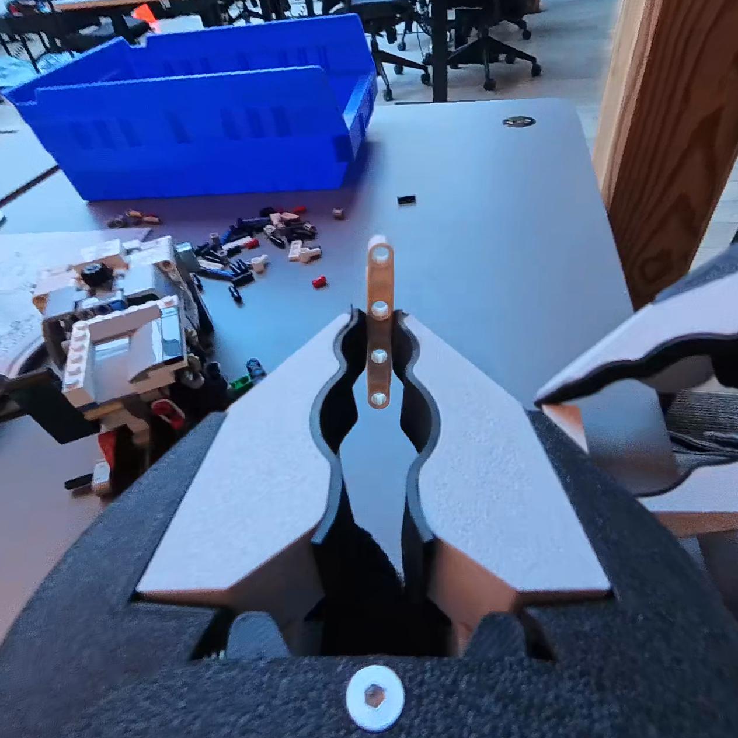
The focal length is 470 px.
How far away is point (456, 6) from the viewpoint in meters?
2.94

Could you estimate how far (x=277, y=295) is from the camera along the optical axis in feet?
1.09

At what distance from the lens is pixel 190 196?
0.47 m

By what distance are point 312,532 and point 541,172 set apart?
43.8 centimetres

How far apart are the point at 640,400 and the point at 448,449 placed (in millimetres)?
190

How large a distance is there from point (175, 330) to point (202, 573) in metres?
0.17

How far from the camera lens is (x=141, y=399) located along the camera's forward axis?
210 millimetres

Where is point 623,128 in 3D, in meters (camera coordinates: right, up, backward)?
(0.385, 0.359, -0.692)

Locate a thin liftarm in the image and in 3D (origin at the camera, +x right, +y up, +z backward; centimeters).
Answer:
[379,295], at (0.4, 2.1, -13.5)

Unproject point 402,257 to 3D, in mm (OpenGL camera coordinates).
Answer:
(27, 83, -348)

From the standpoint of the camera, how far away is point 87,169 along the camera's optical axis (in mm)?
455

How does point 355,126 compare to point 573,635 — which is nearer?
point 573,635

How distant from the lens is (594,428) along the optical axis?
223 mm

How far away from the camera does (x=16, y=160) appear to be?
0.60 m

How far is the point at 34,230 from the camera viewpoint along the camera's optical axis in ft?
1.49
